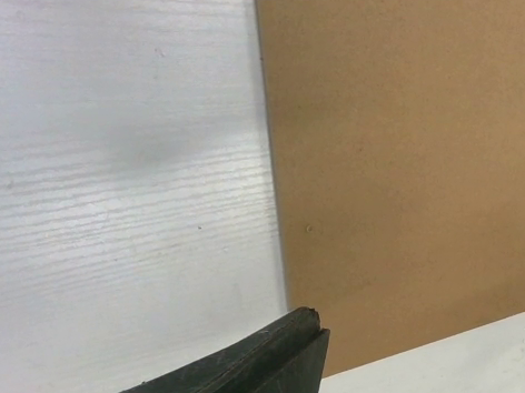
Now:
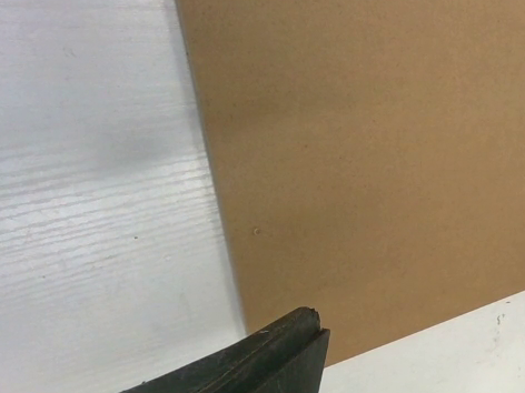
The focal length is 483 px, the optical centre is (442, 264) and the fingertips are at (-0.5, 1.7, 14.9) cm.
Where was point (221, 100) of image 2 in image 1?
[288, 102]
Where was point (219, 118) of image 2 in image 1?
[285, 119]
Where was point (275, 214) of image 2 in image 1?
[326, 213]
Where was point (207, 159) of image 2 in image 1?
[269, 157]
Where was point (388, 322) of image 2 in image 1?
[422, 325]
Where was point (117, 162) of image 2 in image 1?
[189, 156]
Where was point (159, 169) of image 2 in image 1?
[226, 164]
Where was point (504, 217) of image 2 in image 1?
out of view
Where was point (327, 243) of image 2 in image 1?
[372, 244]
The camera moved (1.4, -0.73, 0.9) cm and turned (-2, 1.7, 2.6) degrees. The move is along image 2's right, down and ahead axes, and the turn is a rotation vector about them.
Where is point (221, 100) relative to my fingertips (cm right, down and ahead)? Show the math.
Match in image 1: (288, 102)
Lens distortion: small
Without the rotation = (288, 102) rotated by (2, -1.7, -2.6) degrees = (262, 89)
Shift in x = 262 - 221 = 41 px
Pixels from centre = 262 - 442 = -180 px
Depth = (focal length * move right - pixels from centre * move ahead) / shift = (483 * 1.4 - (-180) * 0.9) / 41 = (676.2 - (-162)) / 41 = 838.2 / 41 = 20.4 cm
Right of the camera = (x - centre x) * depth / focal length = (221 - 442) * 20.4 / 483 = -9.3 cm
Down from the camera = (y - centre y) * depth / focal length = (100 - 264) * 20.4 / 483 = -6.9 cm
Offset = (right, down, depth) - fingertips = (-9.3, -6.9, 20.4) - (-0.5, 1.7, 14.9) = (-8.8, -8.6, 5.5) cm
Between the fingers? no
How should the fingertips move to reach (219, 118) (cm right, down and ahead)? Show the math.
Match in image 1: (285, 119)
Lens distortion: small
Without the rotation = (285, 119) rotated by (2, -1.7, -2.6) degrees = (260, 107)
Shift in x = 260 - 219 = 41 px
Pixels from centre = 260 - 442 = -182 px
Depth = (focal length * move right - pixels from centre * move ahead) / shift = (483 * 1.4 - (-182) * 0.9) / 41 = (676.2 - (-163.8)) / 41 = 840 / 41 = 20.5 cm
Right of the camera = (x - centre x) * depth / focal length = (219 - 442) * 20.5 / 483 = -9.5 cm
Down from the camera = (y - centre y) * depth / focal length = (118 - 264) * 20.5 / 483 = -6.2 cm
Offset = (right, down, depth) - fingertips = (-9.5, -6.2, 20.5) - (-0.5, 1.7, 14.9) = (-9.0, -7.9, 5.6) cm
Between the fingers? no
